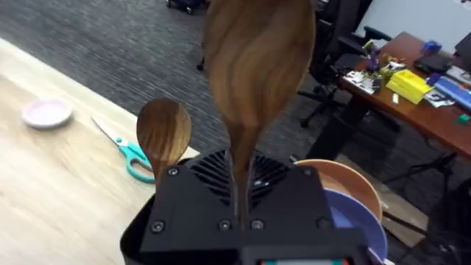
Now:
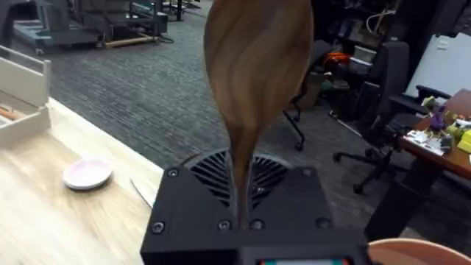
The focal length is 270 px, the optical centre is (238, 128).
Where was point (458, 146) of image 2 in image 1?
[387, 85]
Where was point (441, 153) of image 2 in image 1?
[372, 92]
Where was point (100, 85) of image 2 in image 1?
[32, 8]
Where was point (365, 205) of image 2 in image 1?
[309, 137]
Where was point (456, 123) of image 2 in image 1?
[389, 65]
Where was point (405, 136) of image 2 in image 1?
[345, 76]
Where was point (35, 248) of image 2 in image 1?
[11, 179]
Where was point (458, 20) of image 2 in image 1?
out of view
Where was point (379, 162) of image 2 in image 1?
[324, 99]
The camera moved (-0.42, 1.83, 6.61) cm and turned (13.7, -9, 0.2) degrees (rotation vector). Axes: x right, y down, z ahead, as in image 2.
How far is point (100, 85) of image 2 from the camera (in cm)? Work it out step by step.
In image 1: (32, 8)
Lens distortion: small
Corrected for the turn = (32, 8) rotated by (-13.7, 9, -0.2) degrees = (103, 87)
Parallax in x = 103 - 100 = 3 px, too small to triangulate
Depth by eye ≈ 297.0 cm
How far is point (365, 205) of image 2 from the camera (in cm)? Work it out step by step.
In image 1: (309, 137)
Lens distortion: small
Corrected for the turn = (309, 137) rotated by (-13.7, 9, -0.2) degrees = (361, 206)
Parallax in x = 361 - 365 = -4 px, too small to triangulate
Depth by eye ≈ 198.5 cm
